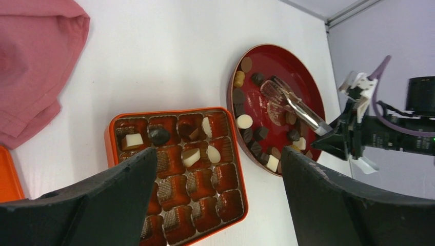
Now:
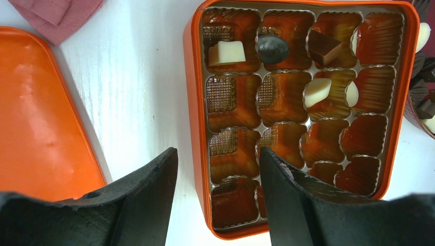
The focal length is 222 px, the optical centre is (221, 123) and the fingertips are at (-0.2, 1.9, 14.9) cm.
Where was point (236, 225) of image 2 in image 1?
out of view
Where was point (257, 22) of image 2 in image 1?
[146, 123]
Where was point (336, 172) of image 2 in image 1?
[216, 204]
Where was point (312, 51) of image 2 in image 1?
[182, 134]
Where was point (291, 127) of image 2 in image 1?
[178, 178]
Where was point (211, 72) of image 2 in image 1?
[123, 151]
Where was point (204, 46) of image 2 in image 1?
[117, 138]
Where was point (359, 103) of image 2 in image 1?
[222, 159]
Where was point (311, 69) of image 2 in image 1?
[181, 143]
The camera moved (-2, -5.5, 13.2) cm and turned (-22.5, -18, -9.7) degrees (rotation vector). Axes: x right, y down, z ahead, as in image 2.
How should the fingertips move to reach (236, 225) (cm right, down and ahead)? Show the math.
Same point in image 1: out of view, so can't triangulate
Depth ≈ 18.9 cm
Right of the camera = (x − centre x) × depth ÷ focal length = (236 − 221) × 18.9 ÷ 222 = 1.3 cm
Down from the camera = (y − centre y) × depth ÷ focal length = (225 − 123) × 18.9 ÷ 222 = 8.7 cm
Offset = (right, down, depth) − fingertips = (1.3, 8.7, 18.9) − (-0.2, 1.9, 14.9) = (1.5, 6.8, 4.0) cm
Is that point where the fingertips would close? no
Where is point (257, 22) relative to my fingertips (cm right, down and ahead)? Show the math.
Same point in image 1: (146, 123)
Lens distortion: small
With the camera's turn undone = (146, 123) rotated by (22.5, 18, 9.7) degrees = (225, 26)
Parallax in x = 225 − 257 = -32 px
Pixels from centre = 225 − 221 = 4 px
Depth = (focal length × move right − pixels from centre × move ahead) ÷ parallax = (222 × (-2) − 4 × 13.2) ÷ (-32) = (-444 − 52.8) ÷ (-32) = -496.8 ÷ (-32) = 15.5 cm
Right of the camera = (x − centre x) × depth ÷ focal length = (257 − 221) × 15.5 ÷ 222 = 2.5 cm
Down from the camera = (y − centre y) × depth ÷ focal length = (22 − 123) × 15.5 ÷ 222 = -7.1 cm
Offset = (right, down, depth) − fingertips = (2.5, -7.1, 15.5) − (-0.2, 1.9, 14.9) = (2.7, -9.0, 0.6) cm
Is that point where the fingertips would close? no
